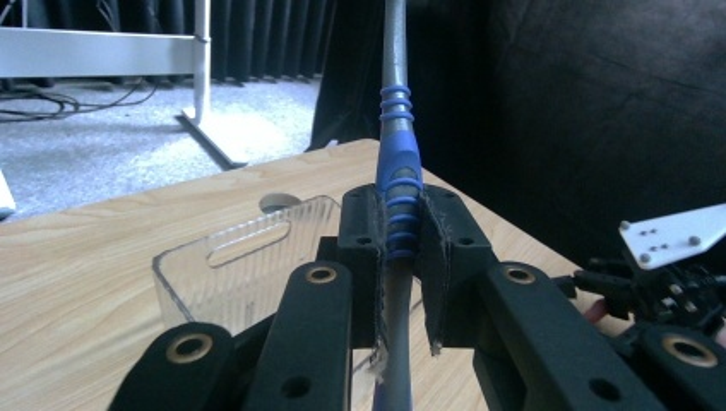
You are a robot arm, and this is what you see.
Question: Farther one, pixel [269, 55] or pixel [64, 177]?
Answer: My answer is pixel [269, 55].

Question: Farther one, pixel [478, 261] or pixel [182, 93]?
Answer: My answer is pixel [182, 93].

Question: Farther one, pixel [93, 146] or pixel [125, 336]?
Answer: My answer is pixel [93, 146].

